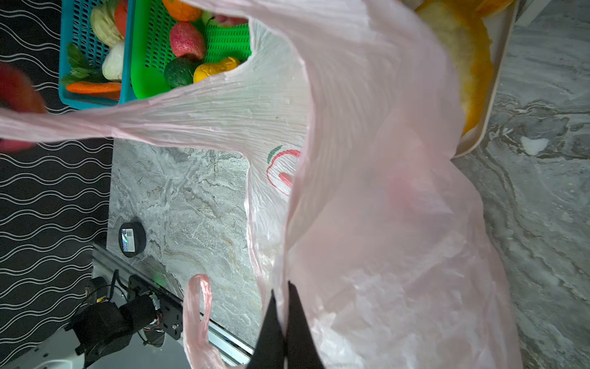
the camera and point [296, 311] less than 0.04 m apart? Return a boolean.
false
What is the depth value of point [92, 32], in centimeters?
around 47.9 cm
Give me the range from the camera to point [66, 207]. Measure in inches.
around 21.9 in
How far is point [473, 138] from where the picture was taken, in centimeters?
around 23.3 cm
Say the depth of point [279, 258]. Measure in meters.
around 0.077 m
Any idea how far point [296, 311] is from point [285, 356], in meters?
around 0.013 m
